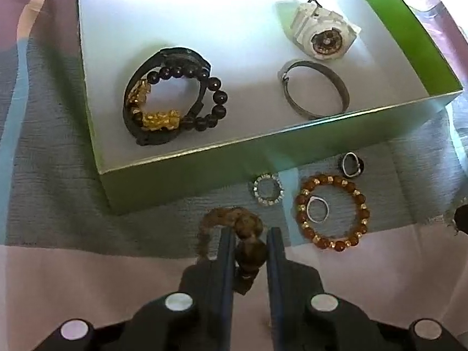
hey, quick one: which side does the white watch need to scoot toward to be centred horizontally in the picture?
=> left
What depth direction, closer to the camera or farther from it, takes the white watch to the green box at 194,173?
=> closer
To bring the white watch to the green box at 194,173, is the motion to the right or to the left in the image?
=> left
Which way in the image, up or down, should the robot move the green box at 194,173 to put it at the white watch?
=> up
Given a maximum jaw aperture of 10 cm, is the white watch too wide to be grasped between the jaws? Yes or no?
=> no
